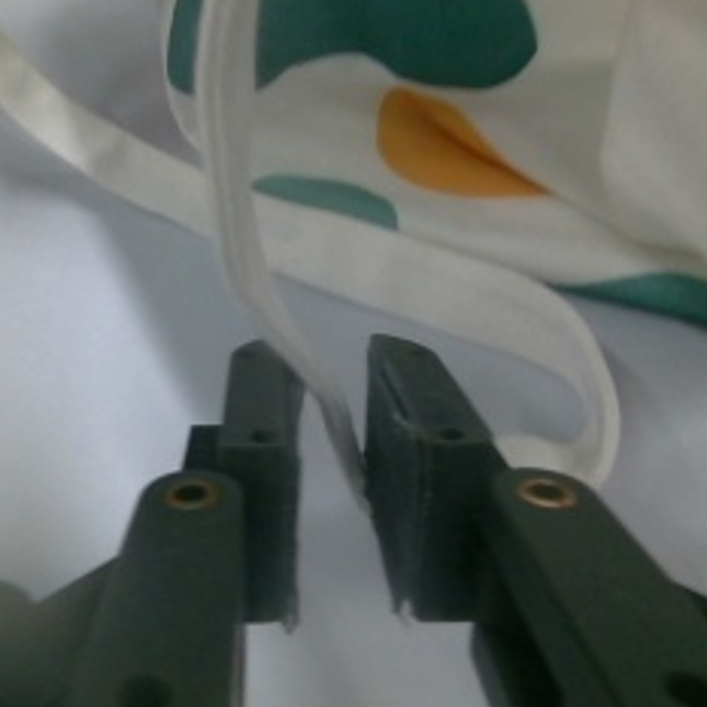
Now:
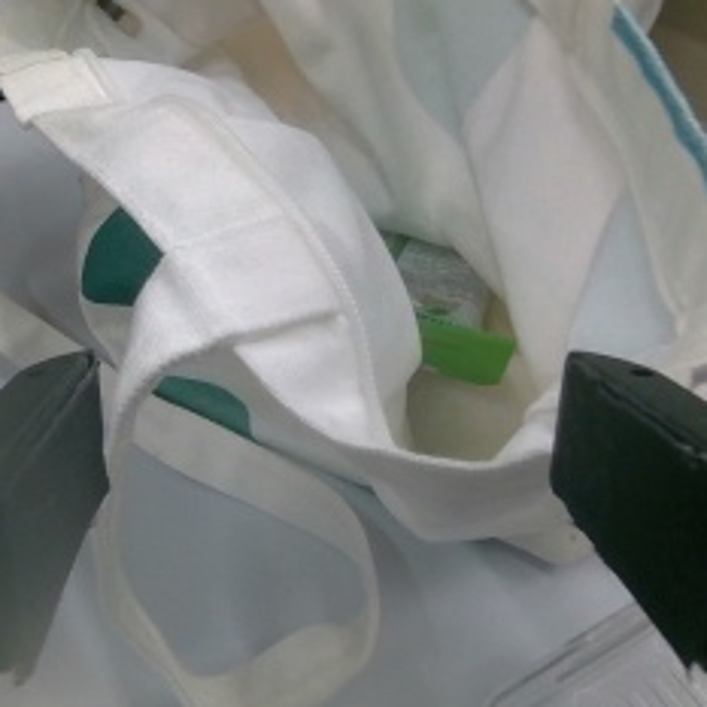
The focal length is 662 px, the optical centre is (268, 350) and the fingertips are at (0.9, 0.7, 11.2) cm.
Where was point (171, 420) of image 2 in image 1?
[294, 225]
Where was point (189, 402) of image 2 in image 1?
[317, 197]
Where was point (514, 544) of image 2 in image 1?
out of view
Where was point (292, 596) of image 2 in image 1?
[481, 407]
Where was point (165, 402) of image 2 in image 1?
[287, 203]
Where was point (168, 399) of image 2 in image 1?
[290, 197]
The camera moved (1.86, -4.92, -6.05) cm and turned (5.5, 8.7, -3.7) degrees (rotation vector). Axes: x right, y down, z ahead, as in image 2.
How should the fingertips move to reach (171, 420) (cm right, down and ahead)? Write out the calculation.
Same point in image 1: (294, 225)
Lens distortion: small
With the camera's turn undone = (294, 225) rotated by (-5.5, -8.7, 3.7) degrees = (199, 288)
Shift in y = 288 − 420 = -132 px
Pixels from centre = 288 − 350 = -62 px
Depth = (focal length × move down − pixels from centre × move ahead) / shift = (662 × (-4.92) − (-62) × (-6.05)) / (-132) = (-3257.04 − 375.1) / (-132) = -3632.14 / (-132) = 27.5 cm
Right of the camera = (x − centre x) × depth / focal length = (171 − 268) × 27.5 / 662 = -4.0 cm
Down from the camera = (y − centre y) × depth / focal length = (420 − 350) × 27.5 / 662 = 2.9 cm
Offset = (right, down, depth) − fingertips = (-4.0, 2.9, 27.5) − (0.9, 0.7, 11.2) = (-4.9, 2.2, 16.3) cm
Would closing now pinch that exact spot? no
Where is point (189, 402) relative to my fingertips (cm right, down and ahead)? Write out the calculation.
Same point in image 1: (317, 197)
Lens distortion: small
With the camera's turn undone = (317, 197) rotated by (-5.5, -8.7, 3.7) degrees = (224, 263)
Shift in y = 263 − 402 = -139 px
Pixels from centre = 263 − 350 = -87 px
Depth = (focal length × move down − pixels from centre × move ahead) / shift = (662 × (-4.92) − (-87) × (-6.05)) / (-139) = (-3257.04 − 526.35) / (-139) = -3783.39 / (-139) = 27.2 cm
Right of the camera = (x − centre x) × depth / focal length = (189 − 268) × 27.2 / 662 = -3.2 cm
Down from the camera = (y − centre y) × depth / focal length = (402 − 350) × 27.2 / 662 = 2.1 cm
Offset = (right, down, depth) − fingertips = (-3.2, 2.1, 27.2) − (0.9, 0.7, 11.2) = (-4.1, 1.4, 16.0) cm
Would closing now pinch that exact spot? no
